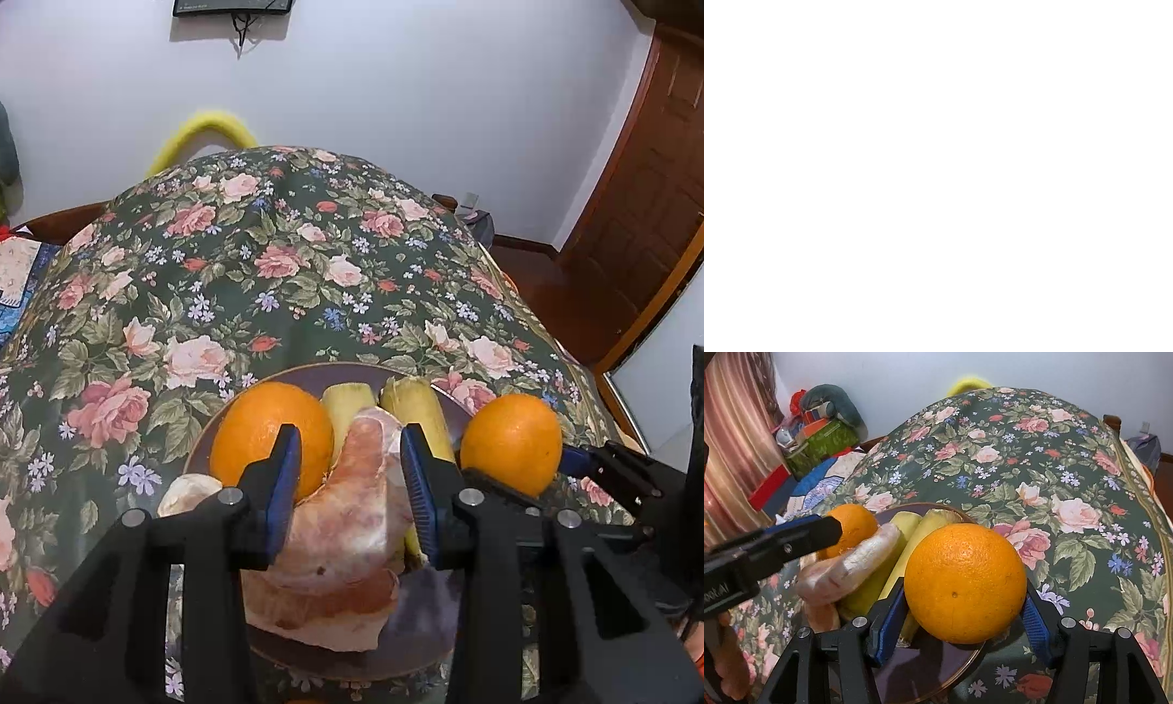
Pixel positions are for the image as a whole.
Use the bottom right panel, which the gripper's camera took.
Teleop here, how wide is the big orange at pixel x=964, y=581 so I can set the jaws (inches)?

Approximately 2.4 in.

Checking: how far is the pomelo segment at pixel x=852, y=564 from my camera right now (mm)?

Approximately 118 mm.

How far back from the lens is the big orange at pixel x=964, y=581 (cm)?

Approximately 8.7 cm.

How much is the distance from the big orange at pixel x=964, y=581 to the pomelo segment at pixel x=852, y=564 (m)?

Approximately 0.078 m.

